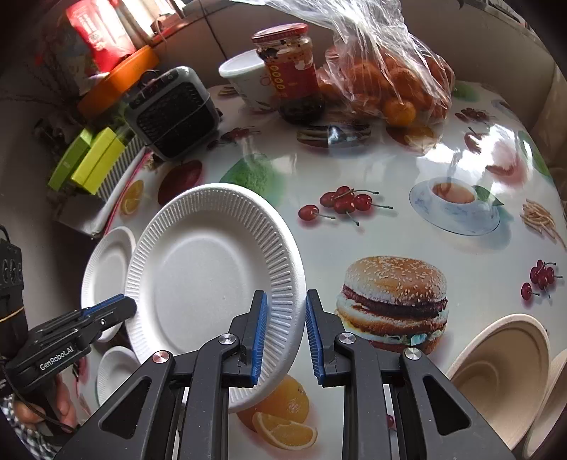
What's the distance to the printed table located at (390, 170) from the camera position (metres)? 0.20 meters.
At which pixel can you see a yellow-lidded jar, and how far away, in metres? Not in the image.
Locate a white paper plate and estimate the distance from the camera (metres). (198, 283), 0.16 meters
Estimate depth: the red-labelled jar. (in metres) 0.19 meters.
